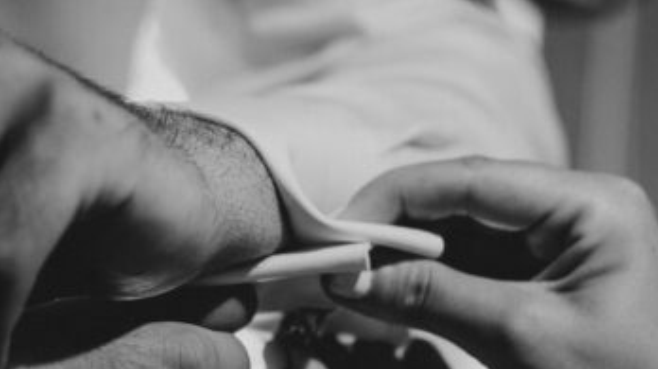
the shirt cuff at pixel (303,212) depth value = 33.0 cm
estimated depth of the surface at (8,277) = 24.5 cm
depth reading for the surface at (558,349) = 36.1 cm
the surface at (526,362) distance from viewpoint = 36.0 cm
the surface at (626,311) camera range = 37.0 cm
